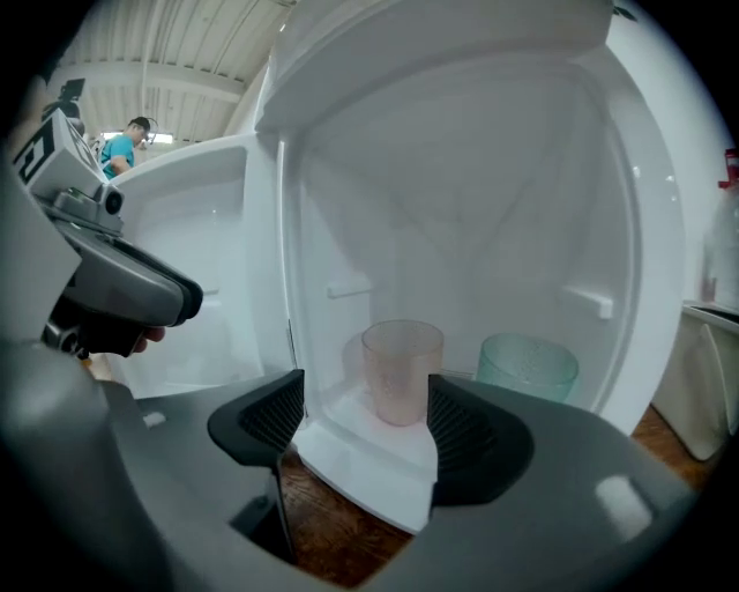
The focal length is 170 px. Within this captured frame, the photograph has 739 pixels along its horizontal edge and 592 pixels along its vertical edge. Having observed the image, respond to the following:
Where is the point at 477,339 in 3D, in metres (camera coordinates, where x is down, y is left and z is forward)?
(0.072, -0.159, 0.221)

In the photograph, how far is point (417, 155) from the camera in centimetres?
21.0

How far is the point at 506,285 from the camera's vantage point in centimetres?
18.5

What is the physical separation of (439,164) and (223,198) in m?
0.279

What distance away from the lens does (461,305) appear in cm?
22.7

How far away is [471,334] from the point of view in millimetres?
224

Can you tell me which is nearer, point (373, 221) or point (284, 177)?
point (284, 177)

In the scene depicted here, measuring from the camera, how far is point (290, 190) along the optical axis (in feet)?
0.486

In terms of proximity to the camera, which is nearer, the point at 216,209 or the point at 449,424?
the point at 449,424

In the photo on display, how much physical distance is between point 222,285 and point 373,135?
0.291 m

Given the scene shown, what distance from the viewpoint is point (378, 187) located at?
0.231m

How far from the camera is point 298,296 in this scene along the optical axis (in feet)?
0.584

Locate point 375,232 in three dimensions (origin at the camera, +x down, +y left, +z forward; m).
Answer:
(-0.080, -0.012, 0.240)

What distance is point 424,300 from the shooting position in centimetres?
25.4

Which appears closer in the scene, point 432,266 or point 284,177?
point 284,177

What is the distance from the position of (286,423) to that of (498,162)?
315 millimetres

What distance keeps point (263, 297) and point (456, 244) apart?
9.58 inches
